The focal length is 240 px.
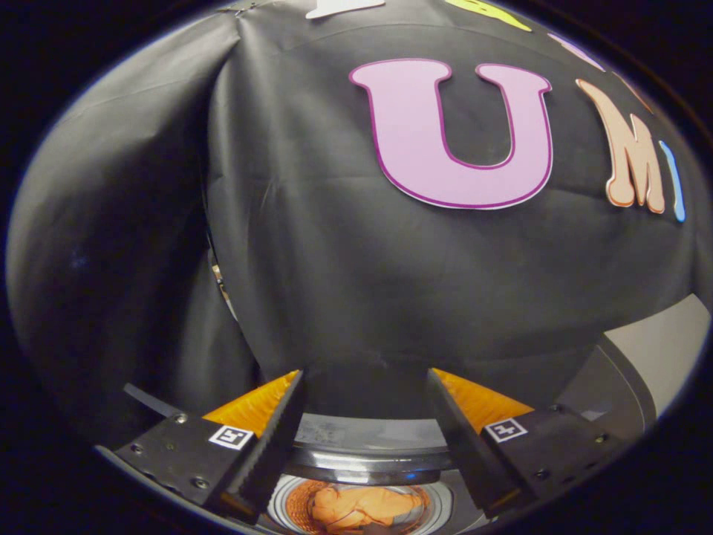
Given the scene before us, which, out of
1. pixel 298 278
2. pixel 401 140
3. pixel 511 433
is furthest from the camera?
pixel 298 278

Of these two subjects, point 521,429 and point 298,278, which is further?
point 298,278

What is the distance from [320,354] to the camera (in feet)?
1.057

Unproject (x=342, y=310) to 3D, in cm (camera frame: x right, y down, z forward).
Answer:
(-1.8, 6.2, 30.2)

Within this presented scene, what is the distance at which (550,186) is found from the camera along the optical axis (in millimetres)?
214

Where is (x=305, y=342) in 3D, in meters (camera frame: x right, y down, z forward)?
(-0.072, 0.120, 0.321)

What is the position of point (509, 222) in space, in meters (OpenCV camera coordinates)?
(0.170, -0.060, 0.230)

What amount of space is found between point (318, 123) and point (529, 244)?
0.973 ft

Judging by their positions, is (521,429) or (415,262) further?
(415,262)

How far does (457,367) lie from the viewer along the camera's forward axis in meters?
0.290

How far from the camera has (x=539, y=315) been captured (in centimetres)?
25.4

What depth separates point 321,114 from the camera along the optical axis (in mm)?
235

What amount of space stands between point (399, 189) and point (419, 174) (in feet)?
0.096

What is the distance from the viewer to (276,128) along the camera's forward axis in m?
0.245

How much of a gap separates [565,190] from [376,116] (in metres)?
0.253

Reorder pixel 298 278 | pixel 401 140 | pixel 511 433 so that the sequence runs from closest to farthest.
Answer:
pixel 511 433, pixel 401 140, pixel 298 278

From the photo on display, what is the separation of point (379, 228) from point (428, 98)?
183mm

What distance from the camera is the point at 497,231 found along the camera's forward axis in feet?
0.774

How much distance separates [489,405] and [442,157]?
253 mm

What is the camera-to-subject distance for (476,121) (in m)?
0.204

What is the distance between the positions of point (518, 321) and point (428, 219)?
0.196 meters

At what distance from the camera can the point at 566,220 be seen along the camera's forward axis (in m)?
0.211

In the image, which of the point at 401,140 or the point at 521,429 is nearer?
the point at 521,429
